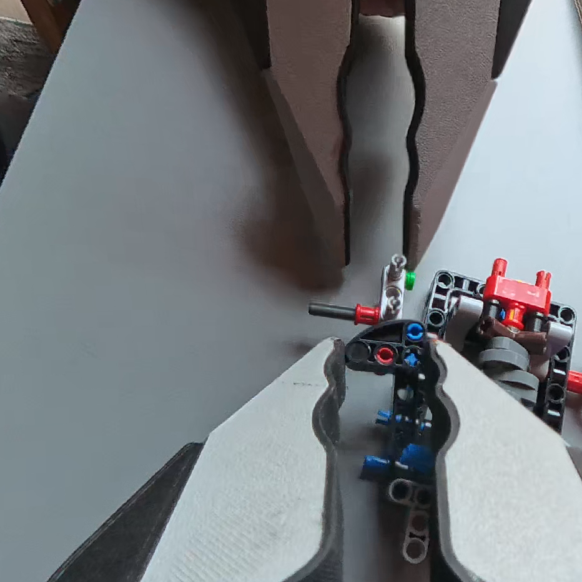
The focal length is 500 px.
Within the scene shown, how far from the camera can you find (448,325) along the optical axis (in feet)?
0.55

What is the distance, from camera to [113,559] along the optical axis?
7.2 centimetres

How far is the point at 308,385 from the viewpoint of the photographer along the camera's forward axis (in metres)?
0.11

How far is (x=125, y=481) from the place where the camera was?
0.16 meters

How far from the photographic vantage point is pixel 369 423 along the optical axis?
16.8cm

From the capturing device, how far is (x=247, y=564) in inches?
2.67

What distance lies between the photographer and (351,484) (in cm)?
15.8

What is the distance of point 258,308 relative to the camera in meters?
0.19

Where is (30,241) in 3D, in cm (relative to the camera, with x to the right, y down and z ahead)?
(-8.9, -1.4, 20.7)

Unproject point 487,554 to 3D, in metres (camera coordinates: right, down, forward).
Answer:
(0.028, 0.038, 0.063)

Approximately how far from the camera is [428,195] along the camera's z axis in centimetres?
16.8
